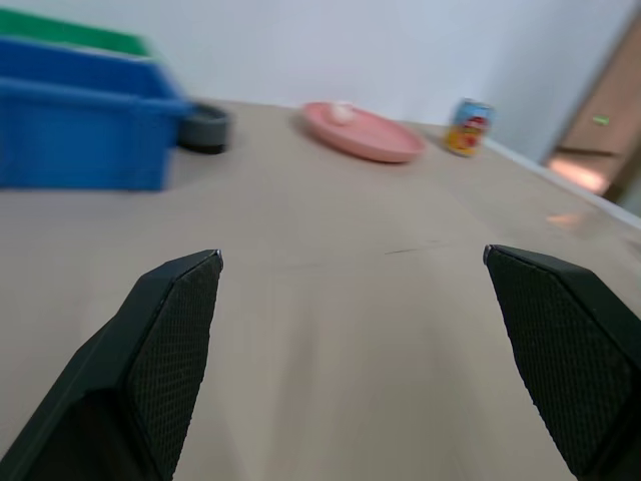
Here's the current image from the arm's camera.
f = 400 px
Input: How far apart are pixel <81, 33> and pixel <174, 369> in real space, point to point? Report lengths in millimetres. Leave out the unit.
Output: 512
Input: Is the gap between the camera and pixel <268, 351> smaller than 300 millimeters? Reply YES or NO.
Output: YES
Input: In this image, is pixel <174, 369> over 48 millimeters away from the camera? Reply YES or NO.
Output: YES
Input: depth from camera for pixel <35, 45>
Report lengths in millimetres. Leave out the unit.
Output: 345
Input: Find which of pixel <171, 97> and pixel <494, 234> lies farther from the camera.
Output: pixel <494, 234>
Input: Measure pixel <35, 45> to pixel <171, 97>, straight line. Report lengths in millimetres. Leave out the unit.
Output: 142
